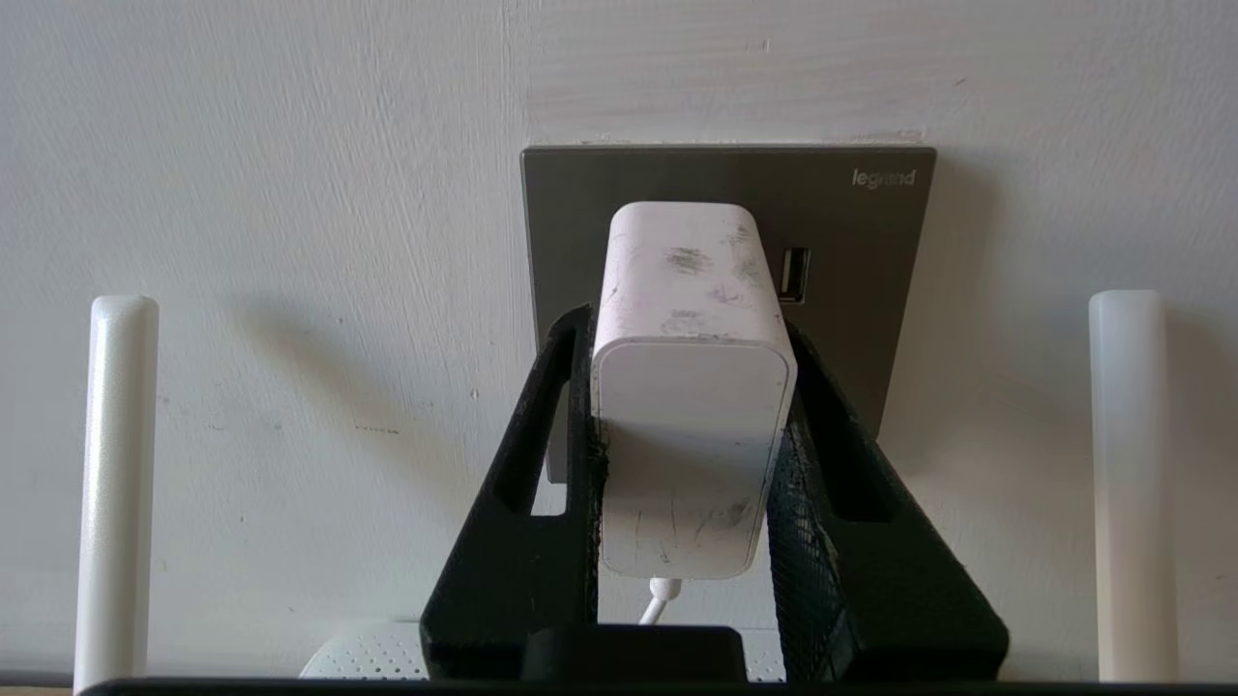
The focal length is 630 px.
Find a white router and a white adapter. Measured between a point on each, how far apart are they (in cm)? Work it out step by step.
White router: pixel (363, 657), depth ≈ 19.4 cm
White adapter: pixel (692, 386), depth ≈ 9.1 cm
Offset in the image plane ≈ 12.6 cm
Depth offset = 19.4 − 9.1 = 10.3 cm
Straight-line distance = √(offset in the image plane² + depth offset²) = √(12.6² + 10.3²) = 16.3 cm
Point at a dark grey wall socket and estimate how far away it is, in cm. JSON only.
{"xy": [851, 250], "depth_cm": 13.4}
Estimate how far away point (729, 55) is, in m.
0.125
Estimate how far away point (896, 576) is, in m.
0.070
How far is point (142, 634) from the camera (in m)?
0.146
